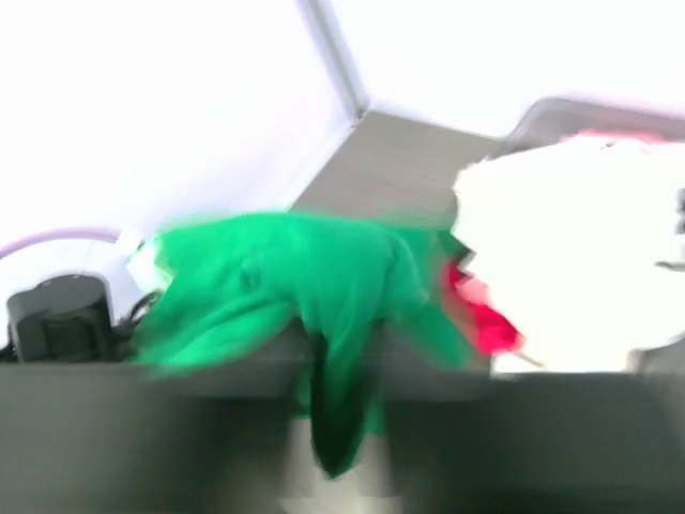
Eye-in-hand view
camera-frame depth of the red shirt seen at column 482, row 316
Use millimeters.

about 502 mm

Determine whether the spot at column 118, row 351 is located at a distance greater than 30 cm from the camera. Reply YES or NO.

YES

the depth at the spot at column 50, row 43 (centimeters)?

about 54 cm

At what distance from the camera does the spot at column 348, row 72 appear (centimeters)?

about 90 cm

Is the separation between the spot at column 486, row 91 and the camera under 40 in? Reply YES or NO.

YES

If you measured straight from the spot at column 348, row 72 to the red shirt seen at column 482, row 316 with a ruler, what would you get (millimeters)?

about 635 mm

